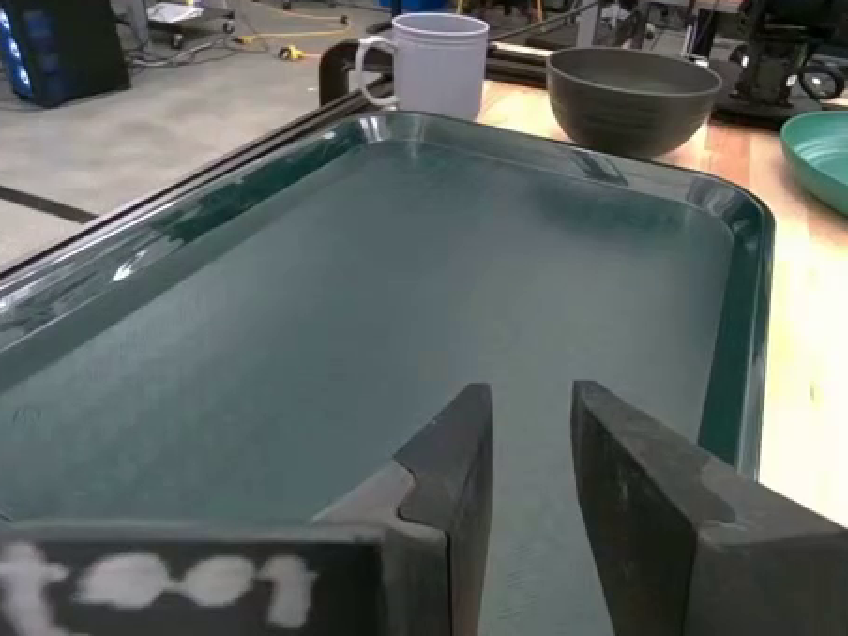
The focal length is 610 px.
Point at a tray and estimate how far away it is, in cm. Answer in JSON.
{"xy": [197, 372], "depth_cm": 28.2}
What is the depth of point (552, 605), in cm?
20.3
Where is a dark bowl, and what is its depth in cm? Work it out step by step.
Position in the image: (631, 94)
Opposite edges: (549, 89), (708, 115)
Apparent size = √((708 - 549)² + (115 - 89)²) = 161 px
Real size ≈ 13.7 cm
Depth = focal length · real size / apparent size = 610 · 13.7 / 161 = 51.9 cm
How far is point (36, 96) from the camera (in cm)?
270.5
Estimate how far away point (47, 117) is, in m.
2.63
